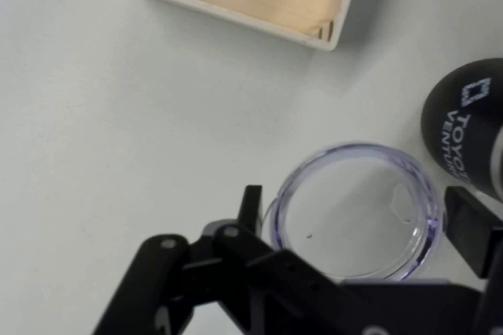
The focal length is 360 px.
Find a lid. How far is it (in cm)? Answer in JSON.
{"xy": [354, 214], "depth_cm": 31.8}
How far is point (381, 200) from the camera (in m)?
0.315
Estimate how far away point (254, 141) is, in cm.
28.8
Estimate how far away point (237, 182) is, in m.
0.299
